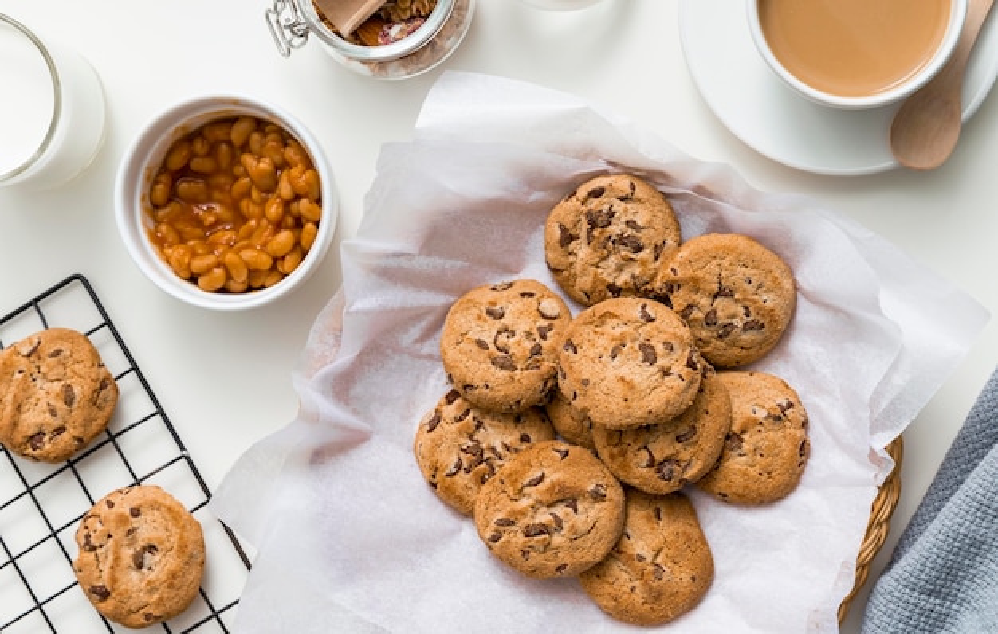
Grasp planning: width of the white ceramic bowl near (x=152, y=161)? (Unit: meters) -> About 0.097m.
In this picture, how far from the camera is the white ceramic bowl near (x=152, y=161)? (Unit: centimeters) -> Roughly 77.4cm.
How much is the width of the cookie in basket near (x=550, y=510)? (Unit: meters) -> Approximately 0.061m.
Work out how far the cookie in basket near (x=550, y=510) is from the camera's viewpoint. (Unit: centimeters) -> Approximately 72.0cm.
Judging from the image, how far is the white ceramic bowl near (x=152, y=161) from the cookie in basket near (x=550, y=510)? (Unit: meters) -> It comes to 0.234m.
